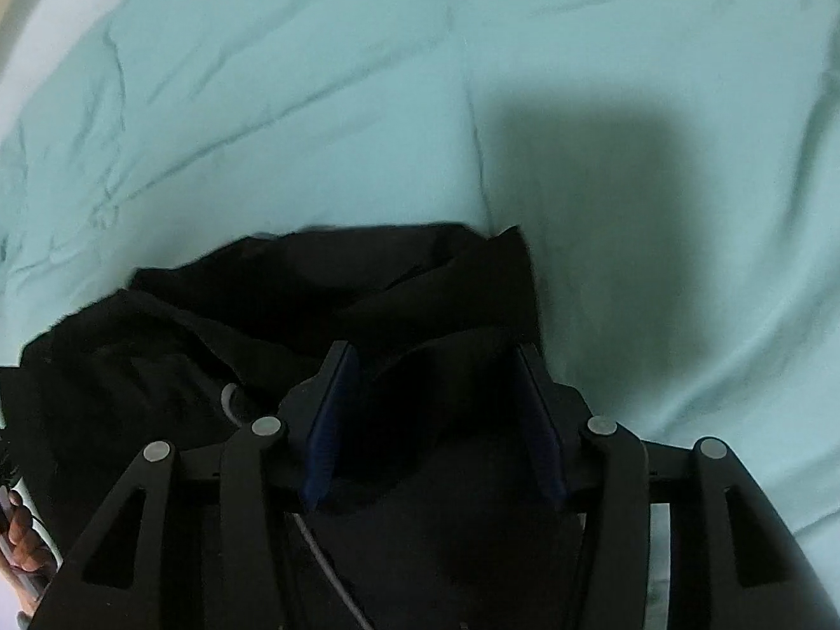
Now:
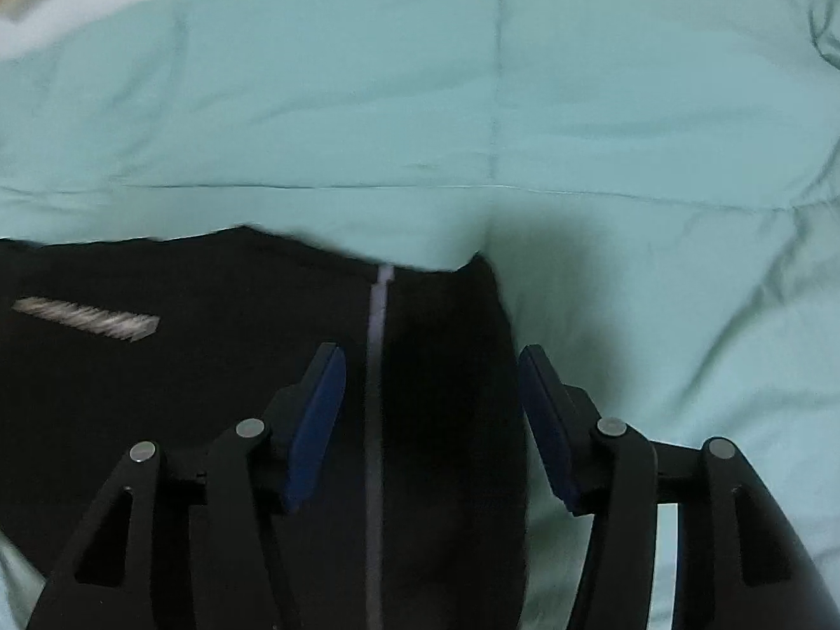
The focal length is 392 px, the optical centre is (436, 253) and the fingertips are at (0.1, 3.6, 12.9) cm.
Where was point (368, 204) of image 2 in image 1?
[329, 112]
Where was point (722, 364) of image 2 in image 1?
[820, 173]
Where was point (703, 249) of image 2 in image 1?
[745, 38]
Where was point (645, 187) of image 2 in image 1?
out of view
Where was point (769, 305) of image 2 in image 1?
out of view
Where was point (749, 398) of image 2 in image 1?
out of view
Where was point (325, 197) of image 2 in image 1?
[285, 127]
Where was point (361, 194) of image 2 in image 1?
[319, 106]
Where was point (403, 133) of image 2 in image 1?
[342, 24]
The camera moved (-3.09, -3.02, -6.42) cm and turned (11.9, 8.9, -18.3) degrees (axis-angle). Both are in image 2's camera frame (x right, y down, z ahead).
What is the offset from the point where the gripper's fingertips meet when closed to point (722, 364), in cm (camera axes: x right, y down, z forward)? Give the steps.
In image 1: (820, 173)
Lens distortion: too large to triangulate
Depth ≈ 21.6 cm
Right of the camera ≈ 20.4 cm
Down from the camera ≈ 7.9 cm
From the fingertips = (right, down, depth) - fingertips = (20.4, 7.9, 21.6) - (0.1, 3.6, 12.9) = (20.3, 4.3, 8.7) cm
Between the fingers? no
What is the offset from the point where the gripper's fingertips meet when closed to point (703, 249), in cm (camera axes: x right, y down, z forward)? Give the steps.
In image 1: (745, 38)
Lens distortion: too large to triangulate
Depth ≈ 25.3 cm
Right of the camera ≈ 20.7 cm
Down from the camera ≈ -0.3 cm
From the fingertips = (right, down, depth) - fingertips = (20.7, -0.3, 25.3) - (0.1, 3.6, 12.9) = (20.6, -3.9, 12.4) cm
Between the fingers? no
